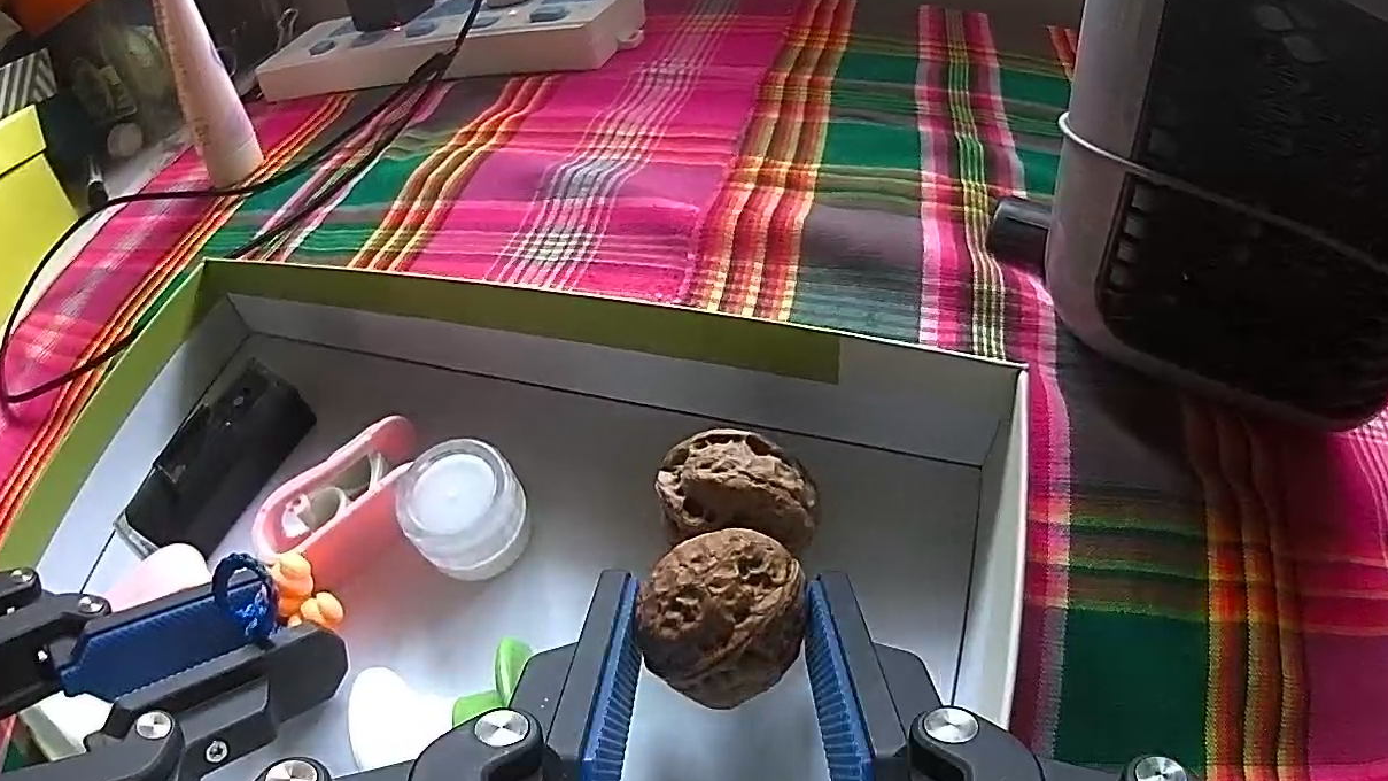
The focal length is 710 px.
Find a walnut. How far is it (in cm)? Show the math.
Position in the image: (723, 601)
Opposite edges: (669, 683), (779, 543)
Size in pixels = sqrt((779 - 669)**2 + (683 - 543)**2) = 178 px
Physical size ~ 2.9 cm
Depth = focal length * physical size / size in pixels = 710 * 2.9 / 178 = 11.6 cm
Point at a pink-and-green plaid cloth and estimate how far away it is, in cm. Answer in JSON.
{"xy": [1304, 627], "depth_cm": 11.9}
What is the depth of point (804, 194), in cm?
22.8
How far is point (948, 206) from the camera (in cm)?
22.1
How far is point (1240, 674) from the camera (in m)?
0.116
